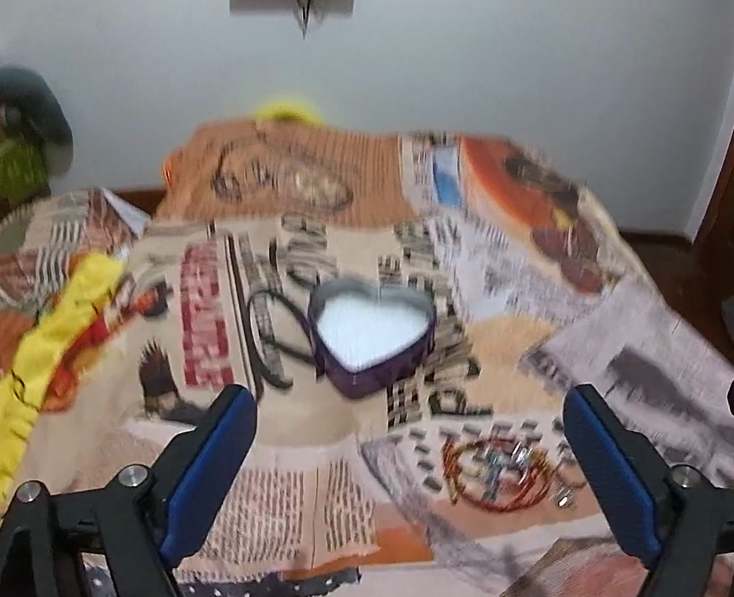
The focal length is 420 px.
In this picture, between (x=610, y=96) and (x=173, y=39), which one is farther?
(x=610, y=96)

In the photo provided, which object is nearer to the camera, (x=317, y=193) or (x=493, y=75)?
(x=317, y=193)

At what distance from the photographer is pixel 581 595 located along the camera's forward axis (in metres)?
0.134

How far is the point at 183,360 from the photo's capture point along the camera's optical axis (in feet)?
0.975

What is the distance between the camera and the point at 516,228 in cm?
64.8

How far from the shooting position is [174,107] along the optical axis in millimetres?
1268

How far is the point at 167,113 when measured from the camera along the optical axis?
1.277 metres

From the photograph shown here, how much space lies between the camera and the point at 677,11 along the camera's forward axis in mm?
1088

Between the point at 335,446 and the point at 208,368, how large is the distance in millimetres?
115

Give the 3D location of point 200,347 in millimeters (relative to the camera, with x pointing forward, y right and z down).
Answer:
(311, -132, 39)

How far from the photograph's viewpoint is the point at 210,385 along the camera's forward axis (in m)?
0.286

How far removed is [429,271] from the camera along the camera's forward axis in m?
0.420

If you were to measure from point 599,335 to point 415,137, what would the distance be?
631mm

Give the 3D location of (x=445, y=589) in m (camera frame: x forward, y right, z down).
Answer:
(0.151, 0.031, 0.130)

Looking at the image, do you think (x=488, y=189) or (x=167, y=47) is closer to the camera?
(x=488, y=189)

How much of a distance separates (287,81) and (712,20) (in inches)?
76.03

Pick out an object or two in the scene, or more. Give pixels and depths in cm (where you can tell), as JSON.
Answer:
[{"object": "bangles", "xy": [501, 470]}, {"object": "bed", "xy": [646, 328], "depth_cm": 36.9}, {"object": "heart-shaped box", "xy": [372, 338], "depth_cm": 31.6}]

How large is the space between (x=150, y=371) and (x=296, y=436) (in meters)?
0.127
